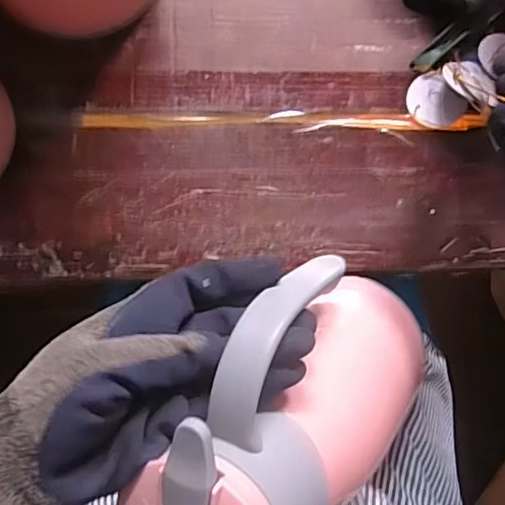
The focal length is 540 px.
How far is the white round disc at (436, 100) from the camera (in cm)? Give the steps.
Edge pixels: (413, 80), (455, 125)
Real size: about 5.4 cm
Apparent size = sqrt((455 - 413)^2 + (125 - 80)^2) = 62 px
Distance = focal length * real size / apparent size = 540 * 5.4 / 62 = 47.0 cm
